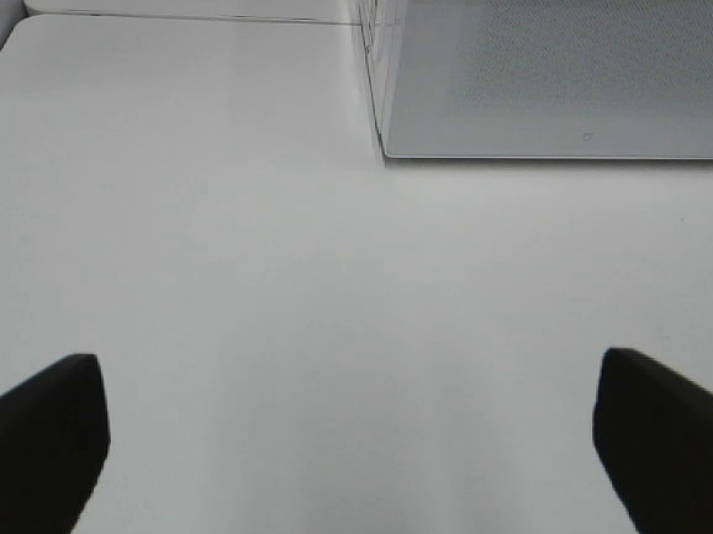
Pixel (179,365) sits 38.6 centimeters from the camera.
As for pixel (405,33) and pixel (15,437), the farther away is pixel (405,33).
Between pixel (448,387) and pixel (586,280), the one more in the foreground is pixel (448,387).
